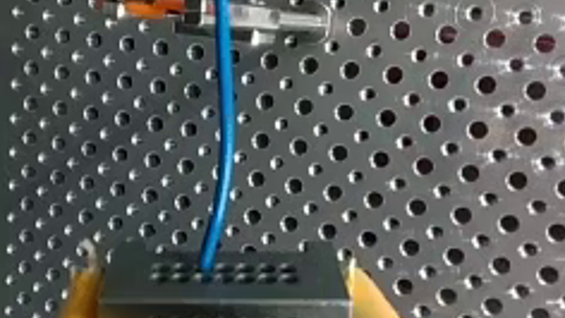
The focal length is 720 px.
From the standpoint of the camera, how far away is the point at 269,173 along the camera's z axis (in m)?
0.366

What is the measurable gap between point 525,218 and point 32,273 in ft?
0.903

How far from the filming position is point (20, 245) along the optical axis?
0.419 metres

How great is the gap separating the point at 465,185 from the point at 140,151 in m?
0.168

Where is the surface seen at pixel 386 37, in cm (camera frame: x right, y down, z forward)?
(4.7, -5.6, 34.0)

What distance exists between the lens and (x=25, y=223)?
0.416 m

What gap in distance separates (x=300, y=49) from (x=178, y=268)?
244 millimetres

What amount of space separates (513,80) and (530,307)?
103 mm

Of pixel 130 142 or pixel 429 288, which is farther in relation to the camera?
pixel 130 142

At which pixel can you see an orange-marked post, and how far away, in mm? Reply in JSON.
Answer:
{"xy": [266, 17], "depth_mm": 272}

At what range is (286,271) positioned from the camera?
121 mm

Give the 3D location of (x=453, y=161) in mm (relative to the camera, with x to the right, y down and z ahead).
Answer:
(78, 1, 339)

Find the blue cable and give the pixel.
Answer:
(226, 125)

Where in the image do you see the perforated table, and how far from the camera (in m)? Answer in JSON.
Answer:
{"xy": [480, 182], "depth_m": 0.337}

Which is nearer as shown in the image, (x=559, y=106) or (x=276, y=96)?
(x=559, y=106)

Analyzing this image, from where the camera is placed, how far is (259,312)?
0.370 ft

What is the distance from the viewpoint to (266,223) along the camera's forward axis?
370 mm

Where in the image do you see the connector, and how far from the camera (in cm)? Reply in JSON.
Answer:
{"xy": [219, 280], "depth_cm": 11.8}

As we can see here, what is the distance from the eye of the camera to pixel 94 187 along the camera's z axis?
0.398 m

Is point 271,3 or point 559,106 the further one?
point 271,3

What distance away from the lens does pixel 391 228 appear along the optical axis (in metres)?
0.355
